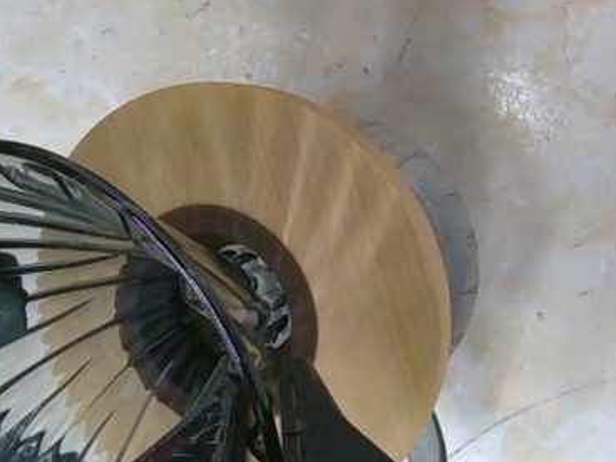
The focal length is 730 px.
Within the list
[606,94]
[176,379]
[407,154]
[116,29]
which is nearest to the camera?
[176,379]

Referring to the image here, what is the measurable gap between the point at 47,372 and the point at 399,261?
0.095 m

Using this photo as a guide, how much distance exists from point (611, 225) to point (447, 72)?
0.077m

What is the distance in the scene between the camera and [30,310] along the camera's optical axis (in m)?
0.177

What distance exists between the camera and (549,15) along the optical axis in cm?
24.4

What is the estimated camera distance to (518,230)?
260 millimetres

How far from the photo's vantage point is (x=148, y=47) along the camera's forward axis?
0.305 m

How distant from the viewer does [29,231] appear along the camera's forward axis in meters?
0.167

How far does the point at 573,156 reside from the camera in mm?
248

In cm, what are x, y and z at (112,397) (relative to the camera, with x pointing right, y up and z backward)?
(-5.2, -4.5, -19.2)

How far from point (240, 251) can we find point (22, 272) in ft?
0.171

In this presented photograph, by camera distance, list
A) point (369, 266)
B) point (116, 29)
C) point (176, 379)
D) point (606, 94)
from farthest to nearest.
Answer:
point (116, 29), point (606, 94), point (176, 379), point (369, 266)

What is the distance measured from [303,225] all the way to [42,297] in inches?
2.65

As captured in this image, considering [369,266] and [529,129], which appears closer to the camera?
[369,266]

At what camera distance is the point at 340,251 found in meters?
0.170

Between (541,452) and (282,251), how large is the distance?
154 millimetres

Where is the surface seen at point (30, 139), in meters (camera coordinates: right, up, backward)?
(-0.130, 0.043, -0.338)

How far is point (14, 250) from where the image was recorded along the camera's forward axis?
167mm

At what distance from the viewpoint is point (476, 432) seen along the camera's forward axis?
278mm

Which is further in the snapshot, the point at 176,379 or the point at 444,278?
the point at 176,379

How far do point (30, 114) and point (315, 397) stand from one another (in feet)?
0.882

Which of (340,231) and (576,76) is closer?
(340,231)

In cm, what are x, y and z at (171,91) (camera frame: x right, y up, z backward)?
(-3.4, 3.4, -18.1)
